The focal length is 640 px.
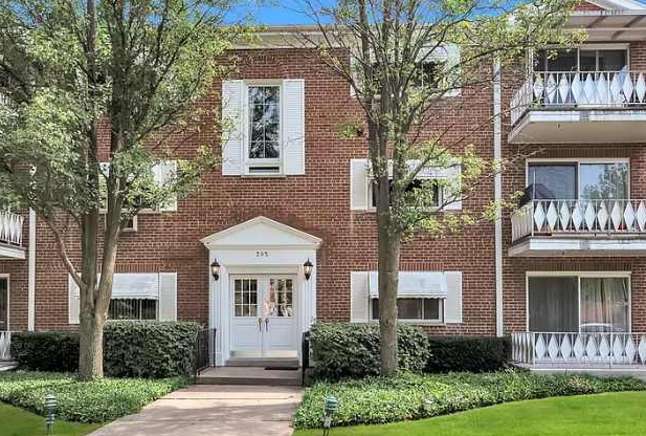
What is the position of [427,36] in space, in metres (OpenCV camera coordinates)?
(1.76, -3.08, 11.38)

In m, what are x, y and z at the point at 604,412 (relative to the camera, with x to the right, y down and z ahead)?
(4.22, 2.94, 9.72)

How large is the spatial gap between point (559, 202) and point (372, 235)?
161 inches

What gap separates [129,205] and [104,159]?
7.72 ft

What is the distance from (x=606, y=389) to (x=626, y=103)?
6263 millimetres

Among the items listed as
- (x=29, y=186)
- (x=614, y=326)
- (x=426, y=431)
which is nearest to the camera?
(x=426, y=431)

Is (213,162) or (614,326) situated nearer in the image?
(213,162)

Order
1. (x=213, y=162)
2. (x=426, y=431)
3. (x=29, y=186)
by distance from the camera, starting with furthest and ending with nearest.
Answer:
1. (x=213, y=162)
2. (x=29, y=186)
3. (x=426, y=431)

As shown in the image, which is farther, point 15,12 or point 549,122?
point 549,122

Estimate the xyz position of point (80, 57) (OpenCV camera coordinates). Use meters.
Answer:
(-4.00, -2.62, 10.46)

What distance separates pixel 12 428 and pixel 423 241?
32.0 ft

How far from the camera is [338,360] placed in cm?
1195

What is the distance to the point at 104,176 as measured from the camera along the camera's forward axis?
10789mm

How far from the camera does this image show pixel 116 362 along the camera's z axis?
1285 cm

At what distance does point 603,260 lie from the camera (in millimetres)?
15152

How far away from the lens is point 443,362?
46.4 ft

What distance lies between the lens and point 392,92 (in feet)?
38.0

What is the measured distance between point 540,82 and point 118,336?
34.8 feet

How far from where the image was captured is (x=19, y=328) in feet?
48.6

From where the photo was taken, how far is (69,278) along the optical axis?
14.9 metres

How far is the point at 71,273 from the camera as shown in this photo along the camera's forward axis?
11.1 meters

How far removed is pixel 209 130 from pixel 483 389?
8.52m
